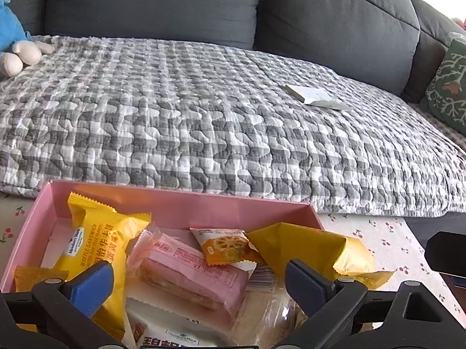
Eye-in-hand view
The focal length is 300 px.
* **approx. length of the pink wafer pack @ 164,262:** 9.3 cm
* **line length the pink wafer pack @ 164,262 to the yellow pack @ 103,232:** 5.0 cm
* **measured depth of the yellow pack @ 103,232:** 21.1 cm
